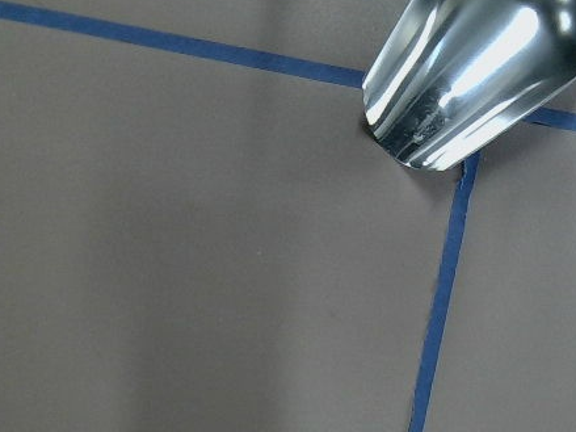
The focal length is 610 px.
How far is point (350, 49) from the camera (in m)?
0.355
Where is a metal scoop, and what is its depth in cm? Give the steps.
Pixel: (469, 62)
Edges: (365, 80), (572, 80)
Size in the image = 572 - 365 = 207 px
Physical size ~ 11.2 cm
Depth = focal length * physical size / size in the image = 610 * 11.2 / 207 = 33.0 cm
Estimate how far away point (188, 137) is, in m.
0.358
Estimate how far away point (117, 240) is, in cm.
36.2
